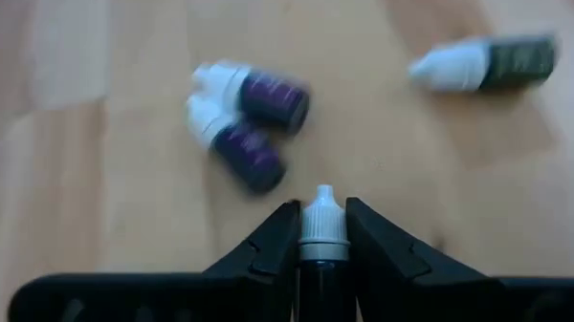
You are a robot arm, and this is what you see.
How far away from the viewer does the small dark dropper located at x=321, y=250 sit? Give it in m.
It's about 0.09 m away.
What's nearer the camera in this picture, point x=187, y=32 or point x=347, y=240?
The closer one is point x=347, y=240.
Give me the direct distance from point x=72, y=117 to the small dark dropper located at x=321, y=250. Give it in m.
Roughly 0.11 m in a straight line.
